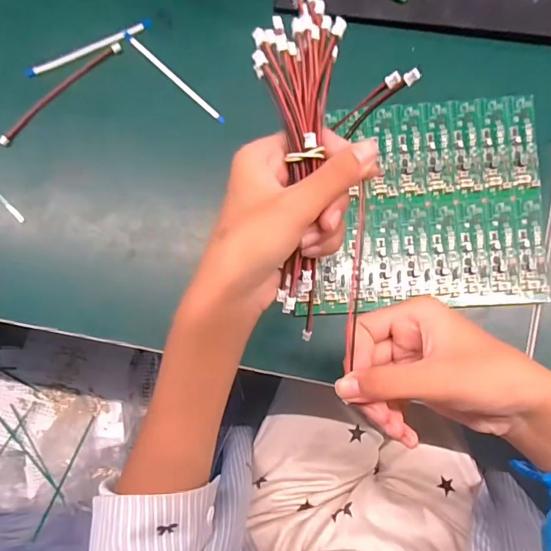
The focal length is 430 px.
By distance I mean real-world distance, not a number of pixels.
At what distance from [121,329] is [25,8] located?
295 millimetres

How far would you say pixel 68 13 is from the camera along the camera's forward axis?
1.354ft

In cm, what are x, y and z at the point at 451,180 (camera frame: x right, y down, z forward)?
(14.1, -7.3, 36.4)

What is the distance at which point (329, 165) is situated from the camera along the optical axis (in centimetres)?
23.3

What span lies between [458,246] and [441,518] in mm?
285

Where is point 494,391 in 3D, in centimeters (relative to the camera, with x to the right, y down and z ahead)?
(10.9, 5.9, 21.1)

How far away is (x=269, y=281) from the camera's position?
24.7 centimetres

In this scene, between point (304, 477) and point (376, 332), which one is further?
point (304, 477)

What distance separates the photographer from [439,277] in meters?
0.349

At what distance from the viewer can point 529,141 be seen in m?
0.367

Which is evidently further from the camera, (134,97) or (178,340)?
(134,97)

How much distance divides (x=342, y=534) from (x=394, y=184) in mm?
320

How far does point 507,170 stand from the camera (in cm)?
36.2

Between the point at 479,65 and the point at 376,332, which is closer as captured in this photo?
the point at 376,332

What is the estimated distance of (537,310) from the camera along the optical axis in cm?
34.2

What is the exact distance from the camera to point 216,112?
0.390 m

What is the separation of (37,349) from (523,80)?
69.7cm

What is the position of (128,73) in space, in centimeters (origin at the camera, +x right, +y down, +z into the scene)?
(-12.6, -16.9, 39.9)

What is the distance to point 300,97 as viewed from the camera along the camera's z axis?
0.796ft

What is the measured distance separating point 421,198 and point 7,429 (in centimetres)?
65.2

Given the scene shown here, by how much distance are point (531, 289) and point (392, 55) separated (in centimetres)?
22.2

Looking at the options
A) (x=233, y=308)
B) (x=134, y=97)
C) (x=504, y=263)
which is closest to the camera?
(x=233, y=308)

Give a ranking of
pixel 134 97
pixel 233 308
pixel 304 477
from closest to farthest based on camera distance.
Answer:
pixel 233 308 < pixel 134 97 < pixel 304 477
